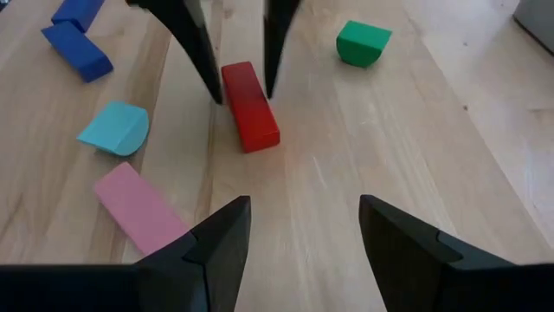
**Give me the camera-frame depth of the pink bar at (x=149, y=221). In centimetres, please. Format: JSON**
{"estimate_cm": 14.6}

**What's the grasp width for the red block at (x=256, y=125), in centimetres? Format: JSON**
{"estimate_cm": 2.5}

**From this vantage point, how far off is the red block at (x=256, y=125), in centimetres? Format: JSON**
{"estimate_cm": 18.2}

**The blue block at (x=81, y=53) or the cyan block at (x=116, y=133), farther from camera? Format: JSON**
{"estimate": "blue block"}

